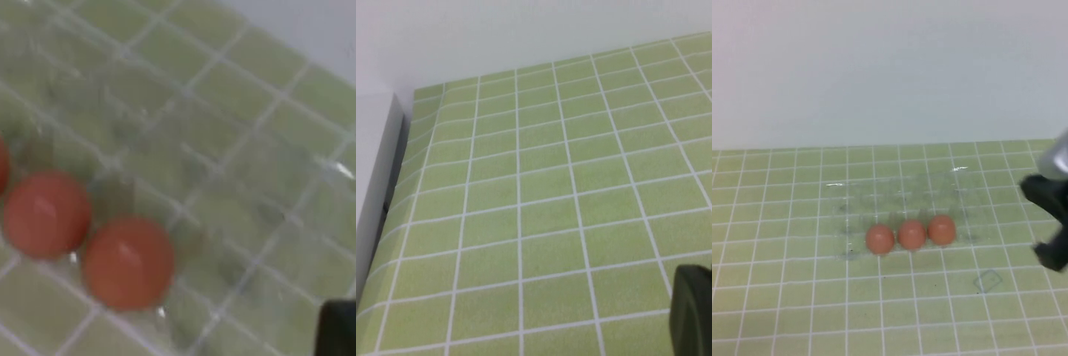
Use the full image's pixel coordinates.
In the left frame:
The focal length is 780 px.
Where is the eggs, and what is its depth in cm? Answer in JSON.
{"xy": [45, 213], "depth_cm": 36.0}
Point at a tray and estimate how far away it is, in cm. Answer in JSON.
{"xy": [169, 116], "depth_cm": 47.6}
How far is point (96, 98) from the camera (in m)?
0.47
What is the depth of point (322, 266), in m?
0.43
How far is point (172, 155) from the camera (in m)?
0.46
